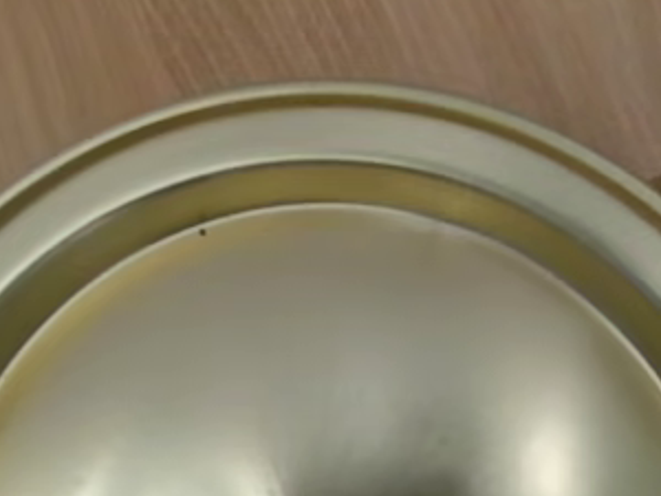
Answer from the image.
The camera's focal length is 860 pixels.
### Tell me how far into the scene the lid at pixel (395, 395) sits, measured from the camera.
145 mm

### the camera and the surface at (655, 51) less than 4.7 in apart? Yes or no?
No

